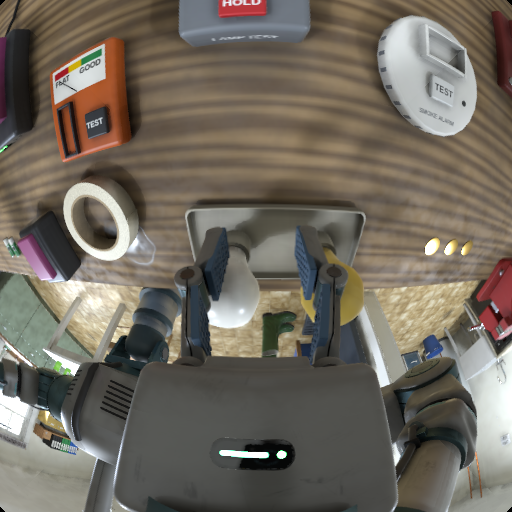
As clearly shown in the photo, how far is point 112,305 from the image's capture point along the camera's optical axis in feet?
6.012

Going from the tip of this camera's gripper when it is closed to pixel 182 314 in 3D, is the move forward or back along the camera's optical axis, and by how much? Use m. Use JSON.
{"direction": "back", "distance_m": 0.043}

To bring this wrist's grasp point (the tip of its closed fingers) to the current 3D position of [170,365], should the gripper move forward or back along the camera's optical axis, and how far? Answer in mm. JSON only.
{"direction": "back", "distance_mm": 82}

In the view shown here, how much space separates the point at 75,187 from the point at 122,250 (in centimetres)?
10.1

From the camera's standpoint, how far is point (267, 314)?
68.47 inches

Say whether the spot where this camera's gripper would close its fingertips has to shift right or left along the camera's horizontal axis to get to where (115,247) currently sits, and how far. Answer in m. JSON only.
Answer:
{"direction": "left", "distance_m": 0.181}

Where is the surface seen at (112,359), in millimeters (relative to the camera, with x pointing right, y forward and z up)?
(-336, 387, -242)

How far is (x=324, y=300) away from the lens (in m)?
0.088

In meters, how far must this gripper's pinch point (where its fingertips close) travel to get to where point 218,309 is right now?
0.058

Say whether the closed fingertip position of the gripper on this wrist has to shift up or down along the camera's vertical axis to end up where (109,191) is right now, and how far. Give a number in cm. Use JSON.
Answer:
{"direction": "up", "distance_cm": 6.9}

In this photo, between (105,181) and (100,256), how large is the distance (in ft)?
0.350

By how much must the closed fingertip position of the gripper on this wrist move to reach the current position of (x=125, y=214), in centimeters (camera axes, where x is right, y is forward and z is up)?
(-14.9, 7.2, 4.4)

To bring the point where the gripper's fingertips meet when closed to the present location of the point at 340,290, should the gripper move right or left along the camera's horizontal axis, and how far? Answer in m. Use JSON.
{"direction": "right", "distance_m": 0.037}

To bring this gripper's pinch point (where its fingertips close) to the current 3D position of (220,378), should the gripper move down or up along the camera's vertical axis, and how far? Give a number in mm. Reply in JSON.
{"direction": "down", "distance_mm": 34}

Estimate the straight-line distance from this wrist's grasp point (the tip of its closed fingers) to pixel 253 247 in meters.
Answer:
0.120

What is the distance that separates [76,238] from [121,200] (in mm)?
106

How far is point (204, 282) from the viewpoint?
0.109m

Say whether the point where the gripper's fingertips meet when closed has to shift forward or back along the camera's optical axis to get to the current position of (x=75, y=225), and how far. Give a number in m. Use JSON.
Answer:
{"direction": "forward", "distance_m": 0.078}

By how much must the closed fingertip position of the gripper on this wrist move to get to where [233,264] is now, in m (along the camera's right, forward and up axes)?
(-0.022, 0.043, -0.009)

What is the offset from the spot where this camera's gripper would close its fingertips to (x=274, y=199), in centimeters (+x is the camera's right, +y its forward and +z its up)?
(1.6, 8.5, 5.8)
